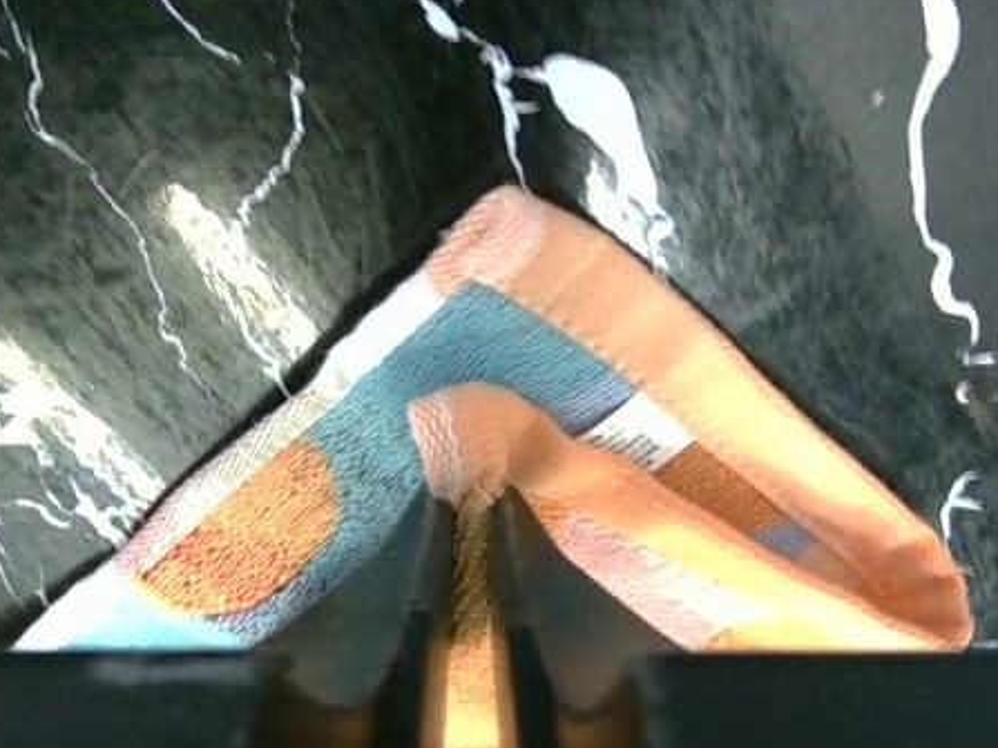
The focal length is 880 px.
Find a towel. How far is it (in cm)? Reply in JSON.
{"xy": [536, 365], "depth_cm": 13.6}
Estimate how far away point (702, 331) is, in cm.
13.6
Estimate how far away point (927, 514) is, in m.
0.163
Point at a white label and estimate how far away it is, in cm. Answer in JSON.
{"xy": [639, 432], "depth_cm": 14.2}
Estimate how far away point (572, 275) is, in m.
0.130
